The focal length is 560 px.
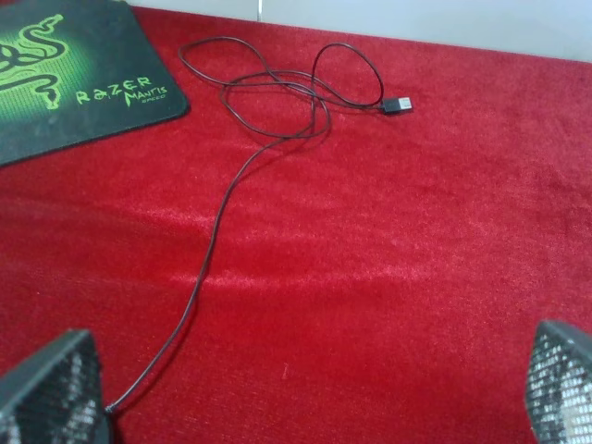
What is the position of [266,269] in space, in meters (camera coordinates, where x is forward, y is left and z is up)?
(0.436, 0.024, -0.037)

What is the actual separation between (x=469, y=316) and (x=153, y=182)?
0.279 meters

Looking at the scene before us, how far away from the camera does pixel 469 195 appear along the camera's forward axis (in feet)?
1.643

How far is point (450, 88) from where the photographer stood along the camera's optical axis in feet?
1.958

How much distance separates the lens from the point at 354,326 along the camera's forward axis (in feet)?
1.346

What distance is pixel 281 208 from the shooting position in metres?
0.476

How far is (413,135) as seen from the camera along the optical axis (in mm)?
546

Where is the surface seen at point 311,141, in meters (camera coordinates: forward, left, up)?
(0.531, -0.013, 0.077)

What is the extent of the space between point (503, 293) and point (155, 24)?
0.461m

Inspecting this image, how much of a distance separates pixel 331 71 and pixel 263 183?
0.586 feet

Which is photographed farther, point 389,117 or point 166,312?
point 389,117

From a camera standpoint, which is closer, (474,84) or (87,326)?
(87,326)

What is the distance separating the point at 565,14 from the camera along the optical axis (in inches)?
24.32

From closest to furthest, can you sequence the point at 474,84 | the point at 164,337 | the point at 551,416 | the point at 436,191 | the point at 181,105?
the point at 551,416, the point at 164,337, the point at 436,191, the point at 181,105, the point at 474,84

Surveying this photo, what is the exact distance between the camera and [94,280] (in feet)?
1.375

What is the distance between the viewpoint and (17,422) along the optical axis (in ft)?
0.300

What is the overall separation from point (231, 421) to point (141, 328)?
9.2cm

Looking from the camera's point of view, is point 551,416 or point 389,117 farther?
point 389,117

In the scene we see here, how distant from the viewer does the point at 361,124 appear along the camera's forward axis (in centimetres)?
55.1

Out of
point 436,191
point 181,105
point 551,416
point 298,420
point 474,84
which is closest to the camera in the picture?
point 551,416

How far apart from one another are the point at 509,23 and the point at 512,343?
38.7cm

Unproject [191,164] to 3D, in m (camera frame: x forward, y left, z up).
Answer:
(0.501, 0.095, 0.052)

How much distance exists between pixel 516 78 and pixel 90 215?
0.460 meters
